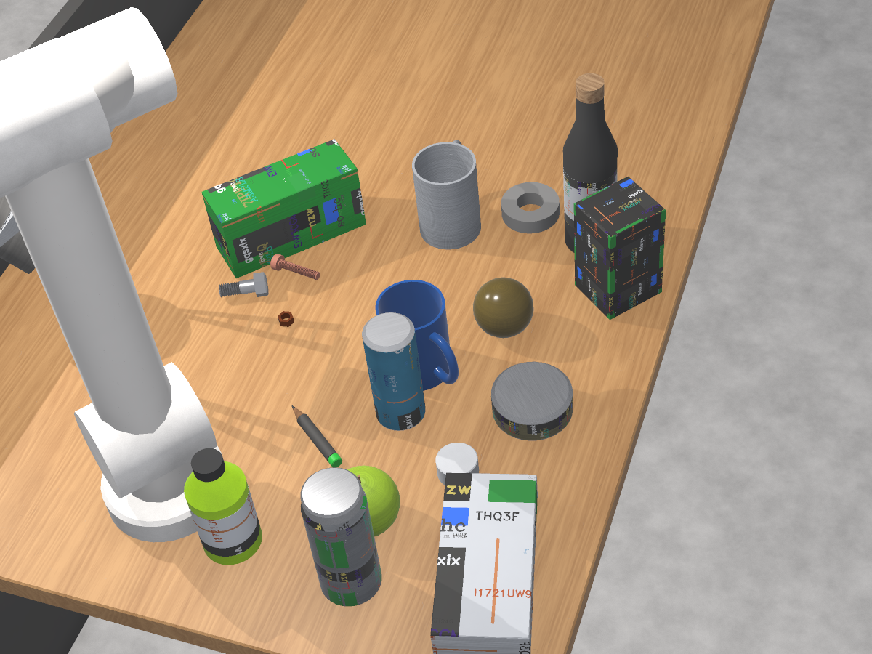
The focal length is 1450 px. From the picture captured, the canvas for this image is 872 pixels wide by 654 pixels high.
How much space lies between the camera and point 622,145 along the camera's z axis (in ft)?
5.91

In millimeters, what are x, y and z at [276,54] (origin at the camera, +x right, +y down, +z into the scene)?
(-219, -375, 1987)

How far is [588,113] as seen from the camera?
153.9cm

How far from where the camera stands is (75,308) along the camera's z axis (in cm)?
125.4

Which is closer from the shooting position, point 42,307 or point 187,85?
point 42,307

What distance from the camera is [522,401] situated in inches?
58.86

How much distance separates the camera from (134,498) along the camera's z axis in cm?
145.1

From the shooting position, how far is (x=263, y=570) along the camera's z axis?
4.670ft

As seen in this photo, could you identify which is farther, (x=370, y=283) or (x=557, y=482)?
(x=370, y=283)

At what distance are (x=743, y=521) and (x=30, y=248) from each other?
1263 millimetres

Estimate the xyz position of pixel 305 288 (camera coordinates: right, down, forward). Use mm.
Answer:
(-151, -44, 1679)

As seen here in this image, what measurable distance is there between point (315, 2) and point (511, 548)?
0.99m

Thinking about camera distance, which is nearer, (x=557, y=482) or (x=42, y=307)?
(x=557, y=482)

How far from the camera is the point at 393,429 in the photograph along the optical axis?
59.88 inches

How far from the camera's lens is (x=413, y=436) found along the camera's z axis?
1.52 metres

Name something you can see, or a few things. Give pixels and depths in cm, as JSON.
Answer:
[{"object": "bolt", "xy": [285, 264], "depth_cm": 169.1}, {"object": "cylinder", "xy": [456, 460], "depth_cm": 146.6}]

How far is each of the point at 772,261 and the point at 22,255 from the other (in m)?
1.37

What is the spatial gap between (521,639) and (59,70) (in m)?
0.64
